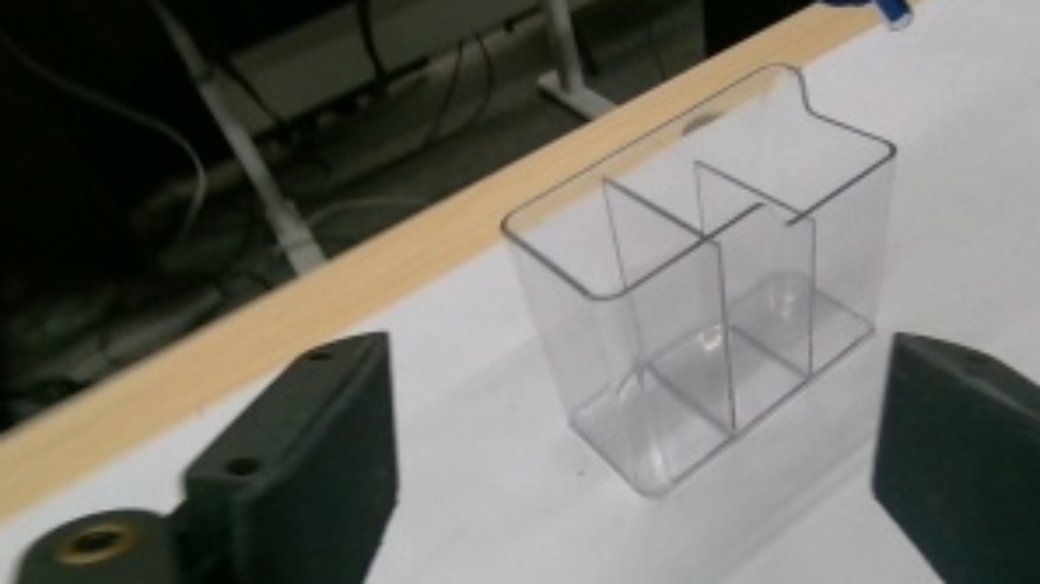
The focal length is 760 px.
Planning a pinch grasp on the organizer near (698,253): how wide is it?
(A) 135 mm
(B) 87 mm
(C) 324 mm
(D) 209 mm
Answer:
A
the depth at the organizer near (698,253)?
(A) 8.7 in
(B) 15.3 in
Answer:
A
